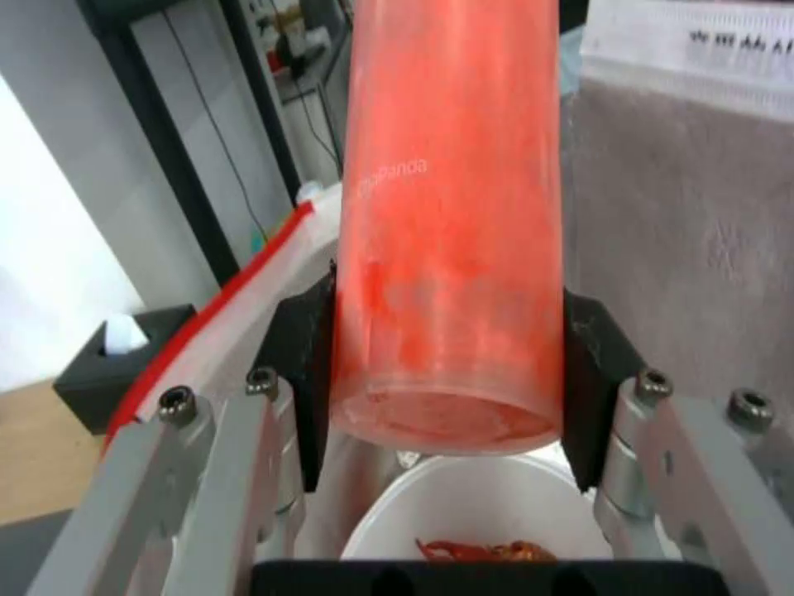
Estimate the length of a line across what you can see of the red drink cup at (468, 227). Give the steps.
True size: about 5.7 cm
Edges: (341, 227), (561, 227)
Size in the image = 561 - 341 = 220 px
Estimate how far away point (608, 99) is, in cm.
24.7
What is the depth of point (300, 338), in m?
0.094
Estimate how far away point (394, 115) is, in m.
0.100
